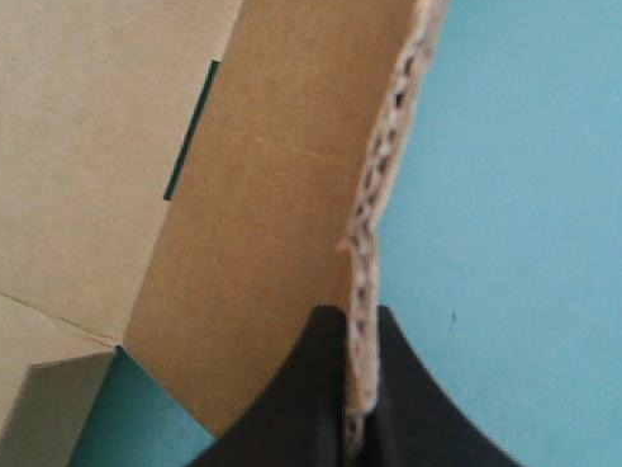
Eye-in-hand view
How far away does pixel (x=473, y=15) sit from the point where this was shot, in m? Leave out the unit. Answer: 0.288
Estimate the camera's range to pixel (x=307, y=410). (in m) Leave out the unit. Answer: 0.084
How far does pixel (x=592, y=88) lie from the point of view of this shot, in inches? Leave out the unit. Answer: 11.2
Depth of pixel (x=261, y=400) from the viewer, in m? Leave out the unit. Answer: 0.087
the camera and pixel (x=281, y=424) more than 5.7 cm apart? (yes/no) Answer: yes
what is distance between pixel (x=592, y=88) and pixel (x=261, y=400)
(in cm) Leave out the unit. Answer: 25.6
